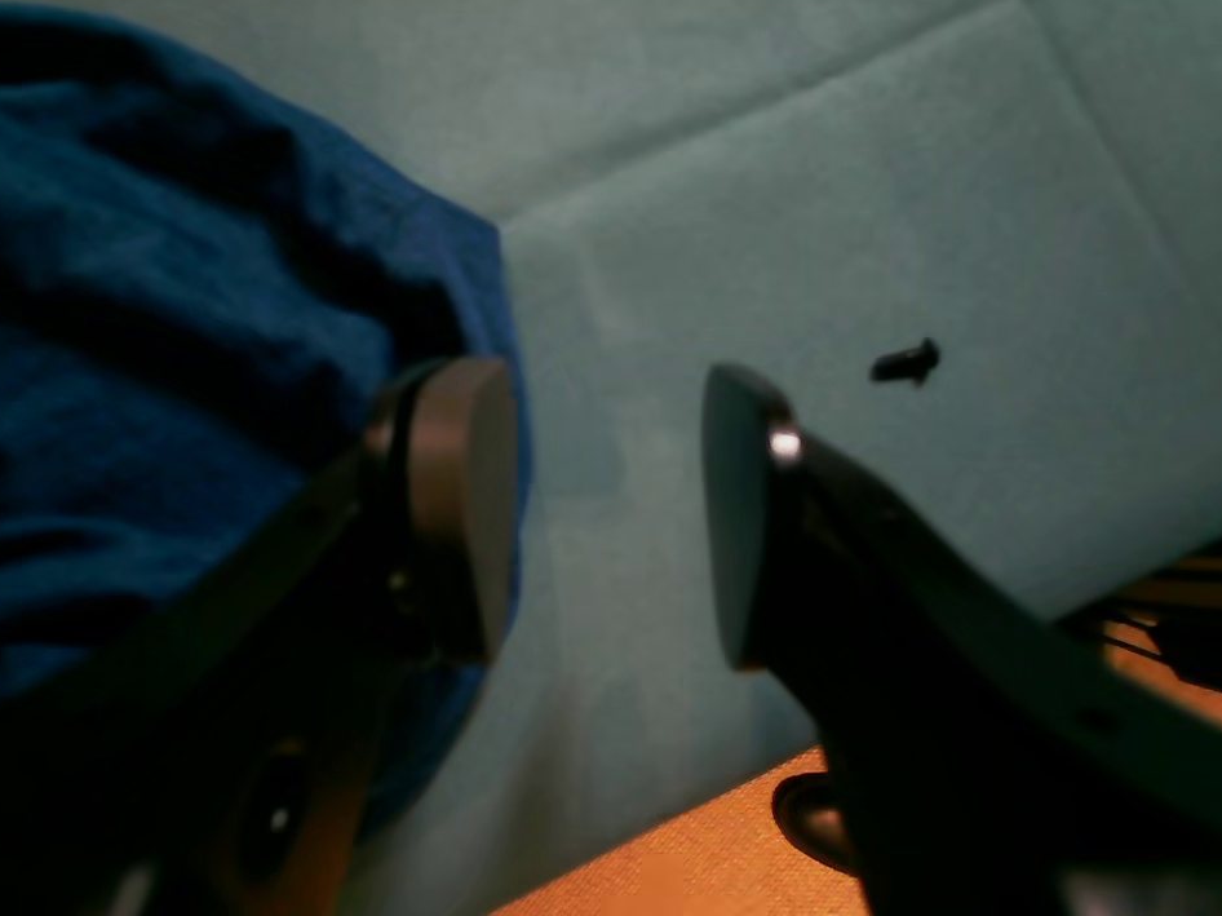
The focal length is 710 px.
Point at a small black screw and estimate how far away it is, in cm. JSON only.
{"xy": [906, 363], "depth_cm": 19.8}
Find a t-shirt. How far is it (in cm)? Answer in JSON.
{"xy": [34, 375], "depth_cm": 18.2}
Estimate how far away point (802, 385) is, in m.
0.195
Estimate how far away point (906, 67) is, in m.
0.212
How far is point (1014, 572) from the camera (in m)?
0.192
